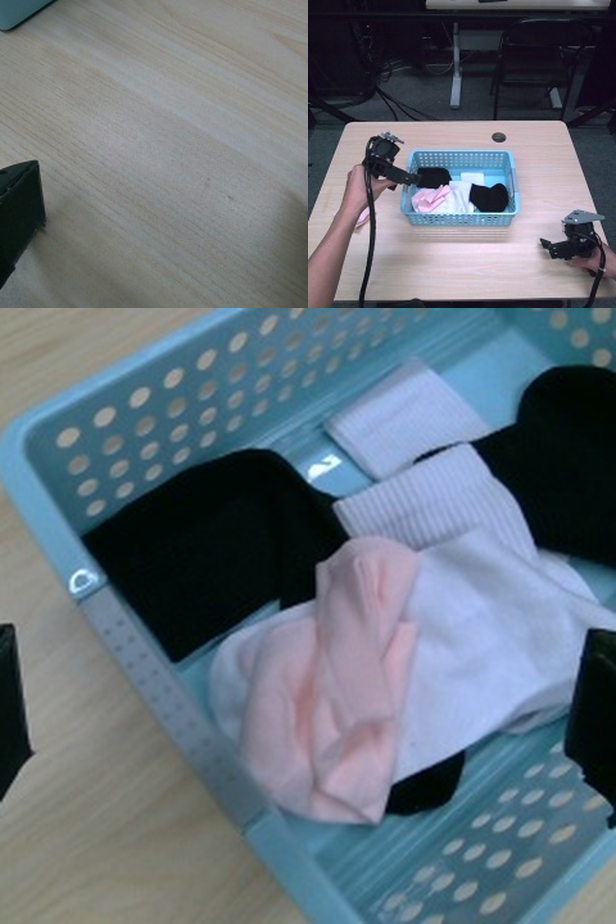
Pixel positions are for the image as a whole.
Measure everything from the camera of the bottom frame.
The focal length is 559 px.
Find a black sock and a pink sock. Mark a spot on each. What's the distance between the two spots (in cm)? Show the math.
Black sock: at (214, 545), depth ≈ 25.1 cm
Pink sock: at (350, 676), depth ≈ 20.5 cm
Gap across the image ≈ 7.5 cm
Depth gap = 25.1 − 20.5 = 4.6 cm
Straight-line distance = √(gap across the image² + depth gap²) = √(7.5² + 4.6²) = 8.8 cm
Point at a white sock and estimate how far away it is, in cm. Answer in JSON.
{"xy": [483, 627], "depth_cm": 22.8}
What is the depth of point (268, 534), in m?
0.253
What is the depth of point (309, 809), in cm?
20.6
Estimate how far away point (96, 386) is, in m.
0.187
